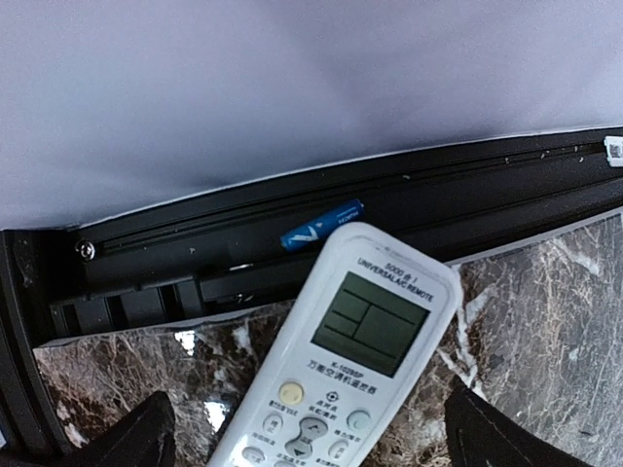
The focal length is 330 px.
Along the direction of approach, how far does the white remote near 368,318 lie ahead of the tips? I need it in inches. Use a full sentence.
Counting only the direction the gripper points, the white remote near 368,318 is ahead of the jaw tips by 0.7 inches.
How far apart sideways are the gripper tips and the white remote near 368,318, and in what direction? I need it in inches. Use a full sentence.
Seen from the wrist camera, the white remote near 368,318 is offset from the fingertips by 0.7 inches right.
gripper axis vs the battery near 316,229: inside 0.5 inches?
No.
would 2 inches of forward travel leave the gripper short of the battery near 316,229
Yes.
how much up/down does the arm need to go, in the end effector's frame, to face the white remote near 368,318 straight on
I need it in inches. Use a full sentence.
In tool coordinates, the vertical delta from the gripper's pointing axis to the white remote near 368,318 is 0.9 inches up.
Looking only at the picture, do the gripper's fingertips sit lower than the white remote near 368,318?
Yes.
